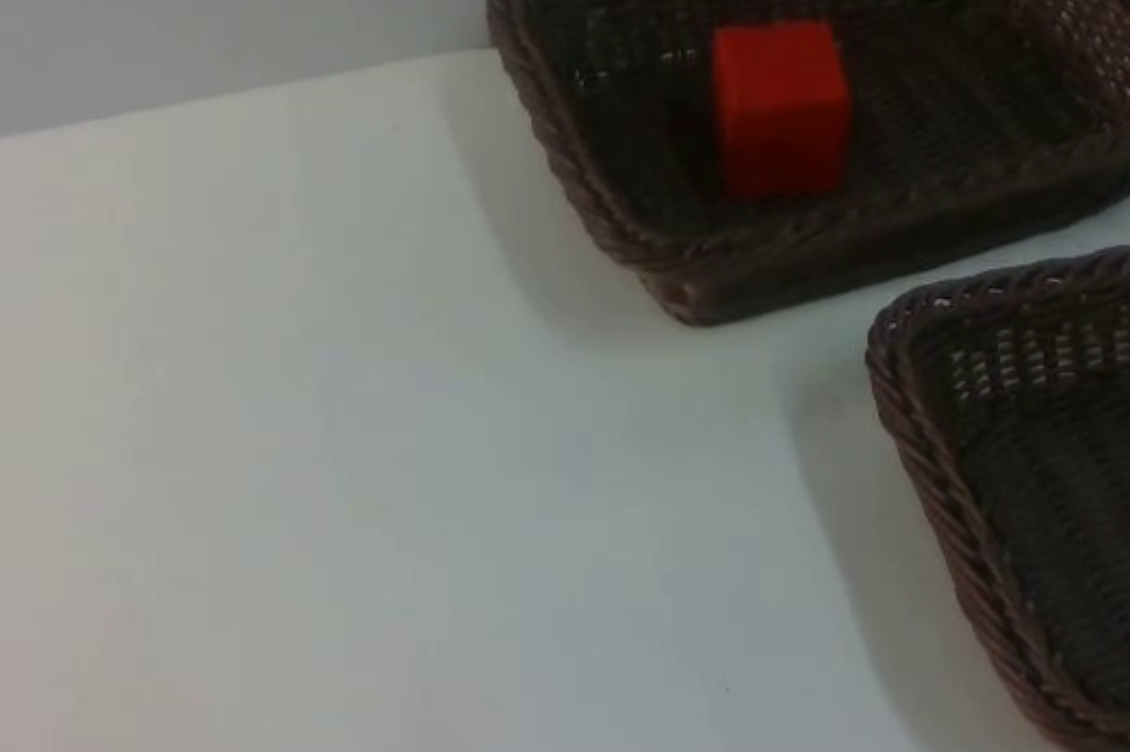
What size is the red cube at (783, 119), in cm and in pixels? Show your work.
Actual size ~ 6.8 cm
Opposite edges: (776, 25), (790, 193)
Size in pixels = sqrt((790 - 776)**2 + (193 - 25)**2) = 169 px
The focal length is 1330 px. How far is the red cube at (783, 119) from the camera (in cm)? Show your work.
Depth = focal length * actual size / size in pixels = 1330 * 6.8 / 169 = 53.5 cm
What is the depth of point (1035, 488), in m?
0.497
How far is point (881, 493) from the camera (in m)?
0.512
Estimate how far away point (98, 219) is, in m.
0.575
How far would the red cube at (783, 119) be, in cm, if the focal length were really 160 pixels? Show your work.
Depth = focal length * actual size / size in pixels = 160 * 6.8 / 169 = 6.4 cm
